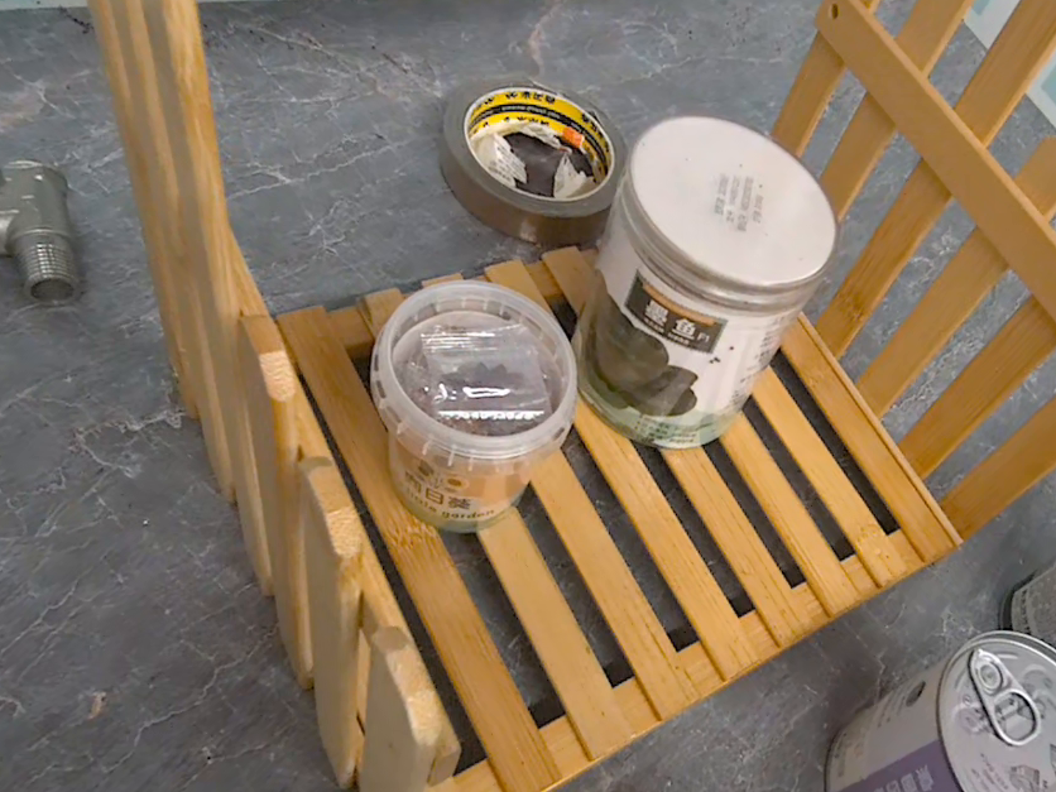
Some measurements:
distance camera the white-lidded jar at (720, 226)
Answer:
~11.9 in
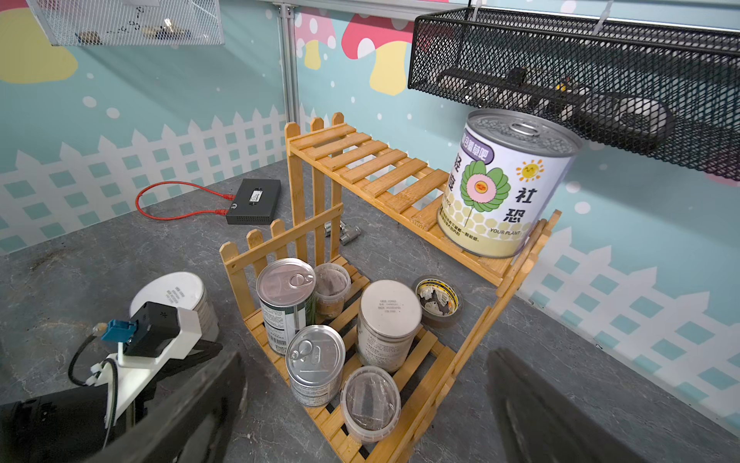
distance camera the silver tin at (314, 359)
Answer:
~13.1 in
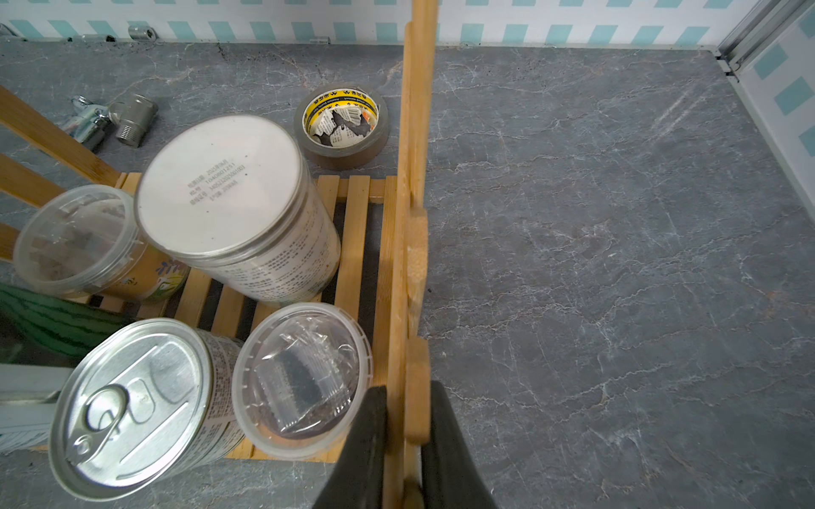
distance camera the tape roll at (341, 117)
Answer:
~12.7 in
